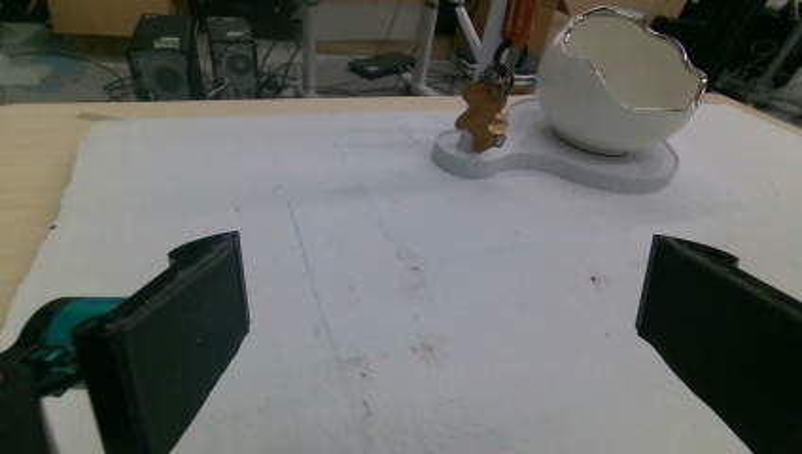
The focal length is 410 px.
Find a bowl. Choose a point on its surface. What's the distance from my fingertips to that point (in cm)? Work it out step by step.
Where the fingertips would meet: pixel (436, 253), depth ≈ 11.4 cm
Bowl: pixel (623, 86), depth ≈ 40.5 cm
Ahead = object depth - fingertip depth = 40.5 - 11.4 = 29.1 cm
Right of the fingertips ≈ 21.0 cm
Down from the fingertips ≈ -14.7 cm
Total distance = √(ahead² + right² + down²) = √(29.1² + 21.0² + (-14.7)²) = 38.8 cm
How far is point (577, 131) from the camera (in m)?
0.355
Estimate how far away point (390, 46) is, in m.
2.237
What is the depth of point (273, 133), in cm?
34.7
